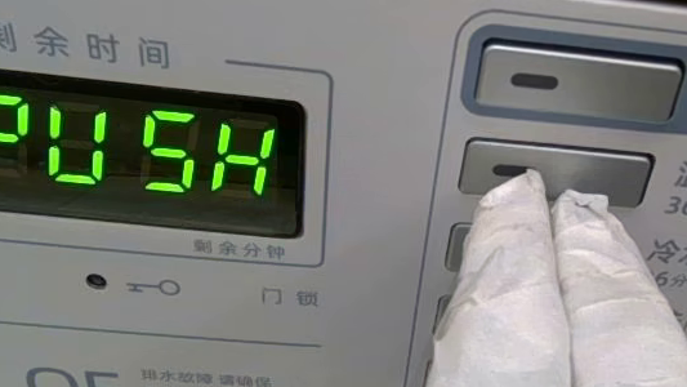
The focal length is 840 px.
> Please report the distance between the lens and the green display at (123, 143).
12.4 centimetres
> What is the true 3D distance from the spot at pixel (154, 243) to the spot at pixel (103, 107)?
2.4 centimetres
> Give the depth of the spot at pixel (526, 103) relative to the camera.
11.3 centimetres
